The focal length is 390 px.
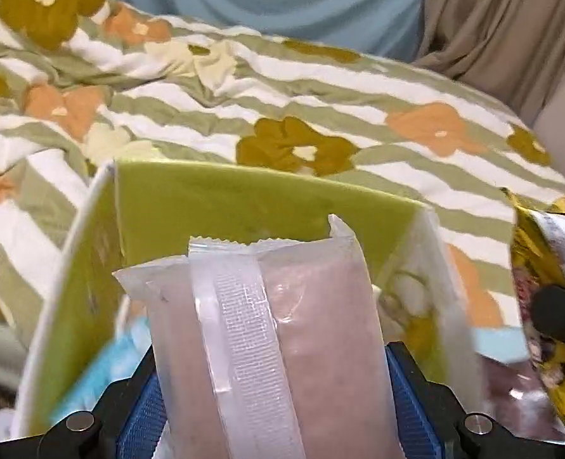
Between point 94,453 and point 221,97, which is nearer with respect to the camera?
point 94,453

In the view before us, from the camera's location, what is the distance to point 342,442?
9.0cm

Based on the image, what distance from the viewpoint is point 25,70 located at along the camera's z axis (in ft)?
2.399

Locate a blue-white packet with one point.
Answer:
(112, 366)

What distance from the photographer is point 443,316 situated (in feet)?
0.822

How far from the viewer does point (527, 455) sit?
2.43 inches

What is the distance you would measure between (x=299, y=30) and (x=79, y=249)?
1.382m

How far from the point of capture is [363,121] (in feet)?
2.939

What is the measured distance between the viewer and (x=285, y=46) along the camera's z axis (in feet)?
3.339

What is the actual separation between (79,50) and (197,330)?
0.923m

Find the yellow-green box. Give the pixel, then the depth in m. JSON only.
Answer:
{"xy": [220, 207], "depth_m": 0.291}

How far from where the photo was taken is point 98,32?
785 mm

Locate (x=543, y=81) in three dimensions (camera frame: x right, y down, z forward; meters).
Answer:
(0.979, -0.571, 1.157)

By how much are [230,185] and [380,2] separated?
4.322ft

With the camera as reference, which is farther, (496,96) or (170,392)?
(496,96)

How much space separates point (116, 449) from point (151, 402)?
0.022 meters

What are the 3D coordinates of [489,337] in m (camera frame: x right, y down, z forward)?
(0.229, 0.117, 0.378)

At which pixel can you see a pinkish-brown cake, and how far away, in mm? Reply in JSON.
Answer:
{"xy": [277, 397], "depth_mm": 91}

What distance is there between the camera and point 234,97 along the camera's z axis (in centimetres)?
86.8

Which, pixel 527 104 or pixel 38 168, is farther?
pixel 527 104
